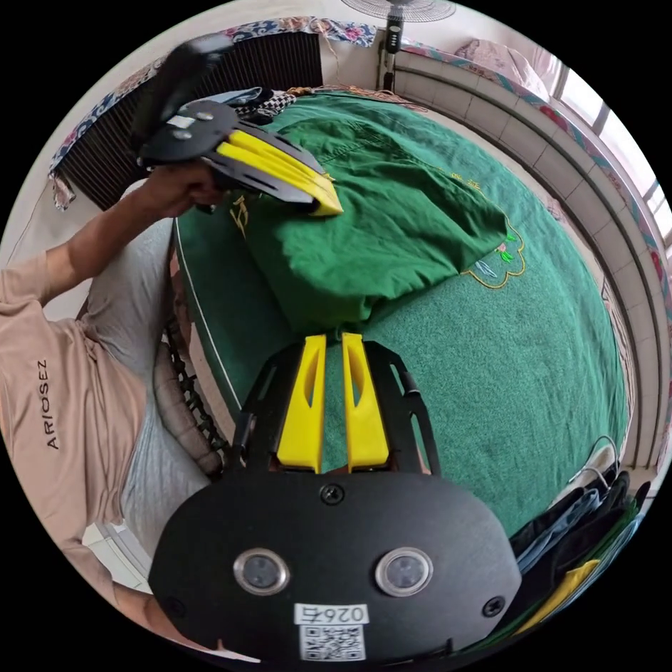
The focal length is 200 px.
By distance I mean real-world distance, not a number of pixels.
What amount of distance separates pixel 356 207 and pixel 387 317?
183mm

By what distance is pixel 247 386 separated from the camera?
0.266 meters

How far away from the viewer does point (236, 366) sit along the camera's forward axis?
274 millimetres

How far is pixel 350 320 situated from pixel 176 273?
39.4cm

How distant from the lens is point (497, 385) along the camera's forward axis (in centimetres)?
25.0

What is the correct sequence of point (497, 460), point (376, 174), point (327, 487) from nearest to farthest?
1. point (327, 487)
2. point (497, 460)
3. point (376, 174)

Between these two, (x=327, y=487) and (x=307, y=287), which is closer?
(x=327, y=487)

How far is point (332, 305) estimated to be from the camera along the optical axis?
232 mm

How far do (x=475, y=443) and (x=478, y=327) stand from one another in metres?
0.182

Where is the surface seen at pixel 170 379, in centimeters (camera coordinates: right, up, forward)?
(-48.0, -12.2, 45.9)

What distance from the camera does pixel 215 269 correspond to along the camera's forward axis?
0.313 metres

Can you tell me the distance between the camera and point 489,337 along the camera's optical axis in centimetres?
27.1

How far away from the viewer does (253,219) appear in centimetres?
27.0

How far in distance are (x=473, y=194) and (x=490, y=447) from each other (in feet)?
1.402

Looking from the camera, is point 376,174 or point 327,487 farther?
point 376,174

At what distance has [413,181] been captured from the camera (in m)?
0.285

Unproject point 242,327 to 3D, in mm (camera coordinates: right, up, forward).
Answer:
(-142, 14, 286)

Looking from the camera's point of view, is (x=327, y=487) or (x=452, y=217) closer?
(x=327, y=487)

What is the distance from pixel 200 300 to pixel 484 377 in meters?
0.483

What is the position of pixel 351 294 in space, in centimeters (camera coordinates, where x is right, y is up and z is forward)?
(1.7, 4.7, 22.2)

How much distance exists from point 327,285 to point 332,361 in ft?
0.342

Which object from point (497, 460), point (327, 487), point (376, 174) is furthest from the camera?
point (376, 174)

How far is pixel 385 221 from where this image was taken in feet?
0.926
